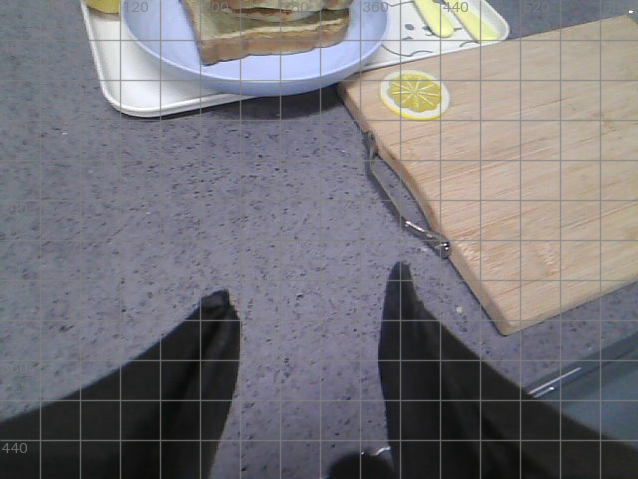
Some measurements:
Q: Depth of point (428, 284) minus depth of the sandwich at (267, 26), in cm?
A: Roughly -8.6 cm
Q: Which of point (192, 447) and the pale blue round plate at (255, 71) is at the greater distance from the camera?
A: The pale blue round plate at (255, 71)
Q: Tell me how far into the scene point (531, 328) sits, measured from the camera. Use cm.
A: Roughly 30.5 cm
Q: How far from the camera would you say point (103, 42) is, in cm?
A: Roughly 43.1 cm
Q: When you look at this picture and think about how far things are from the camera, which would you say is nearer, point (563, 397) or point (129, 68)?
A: Point (563, 397)
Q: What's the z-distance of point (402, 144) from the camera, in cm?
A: Roughly 36.8 cm
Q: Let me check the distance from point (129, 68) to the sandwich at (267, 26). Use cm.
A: Roughly 12.2 cm
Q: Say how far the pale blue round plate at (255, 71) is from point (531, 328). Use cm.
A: Roughly 28.6 cm
